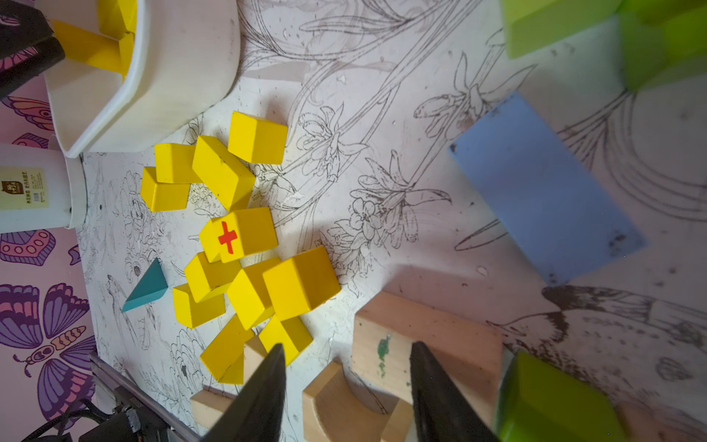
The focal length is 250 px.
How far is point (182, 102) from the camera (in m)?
0.18
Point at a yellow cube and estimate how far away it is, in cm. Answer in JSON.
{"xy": [300, 281], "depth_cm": 13.5}
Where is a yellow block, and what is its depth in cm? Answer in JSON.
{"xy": [227, 177], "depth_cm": 18.6}
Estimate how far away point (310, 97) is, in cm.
15.4
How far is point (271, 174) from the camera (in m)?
0.18
